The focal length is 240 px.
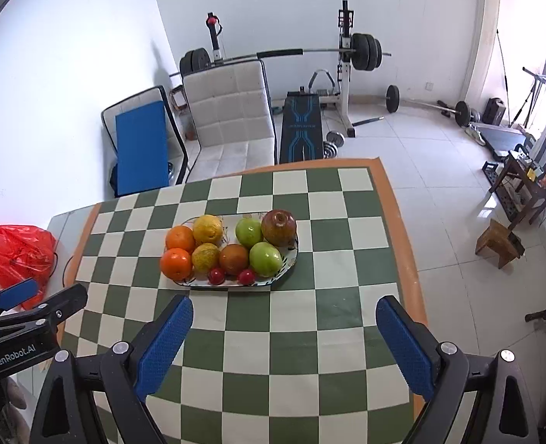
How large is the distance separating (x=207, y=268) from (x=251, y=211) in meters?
0.173

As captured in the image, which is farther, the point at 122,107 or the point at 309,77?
the point at 309,77

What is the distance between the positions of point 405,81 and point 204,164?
7.034 ft

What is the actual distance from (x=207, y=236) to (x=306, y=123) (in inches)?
57.22

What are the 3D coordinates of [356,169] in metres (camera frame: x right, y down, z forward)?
(0.207, -0.131, 0.559)

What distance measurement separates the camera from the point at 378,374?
0.988 ft

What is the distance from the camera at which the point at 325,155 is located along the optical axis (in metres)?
1.556

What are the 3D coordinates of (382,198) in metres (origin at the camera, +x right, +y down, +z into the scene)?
(0.248, -0.056, 0.498)

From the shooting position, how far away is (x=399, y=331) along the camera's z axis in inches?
3.34

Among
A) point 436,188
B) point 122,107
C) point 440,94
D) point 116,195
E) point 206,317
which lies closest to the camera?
point 206,317

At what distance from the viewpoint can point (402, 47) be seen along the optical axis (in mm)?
1525

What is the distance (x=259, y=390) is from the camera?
1.036 feet

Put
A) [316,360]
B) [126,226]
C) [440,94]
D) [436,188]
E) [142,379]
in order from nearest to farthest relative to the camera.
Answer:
[142,379] < [316,360] < [126,226] < [436,188] < [440,94]

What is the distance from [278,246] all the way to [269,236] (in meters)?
0.025

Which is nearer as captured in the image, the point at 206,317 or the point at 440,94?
the point at 206,317

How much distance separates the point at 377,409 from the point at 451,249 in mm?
1240

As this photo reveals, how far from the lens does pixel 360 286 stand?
396mm

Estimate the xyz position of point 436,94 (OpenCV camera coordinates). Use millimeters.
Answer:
(1763, -1420, 1873)

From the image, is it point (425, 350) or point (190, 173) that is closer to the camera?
point (425, 350)

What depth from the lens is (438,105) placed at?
1.949 meters

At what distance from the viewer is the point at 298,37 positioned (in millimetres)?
1553

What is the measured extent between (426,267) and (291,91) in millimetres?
1854

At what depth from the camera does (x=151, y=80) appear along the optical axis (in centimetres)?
142.7
